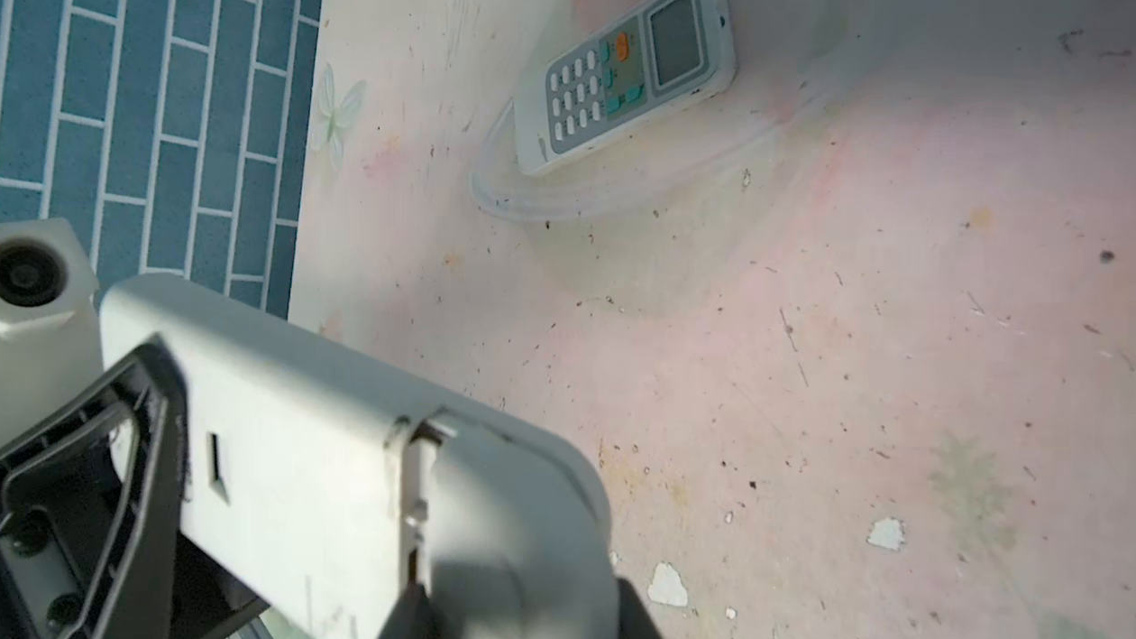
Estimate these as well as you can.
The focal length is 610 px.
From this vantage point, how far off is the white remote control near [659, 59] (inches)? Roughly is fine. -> 11 inches
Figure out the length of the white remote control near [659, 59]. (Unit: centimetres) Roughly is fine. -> 13 centimetres
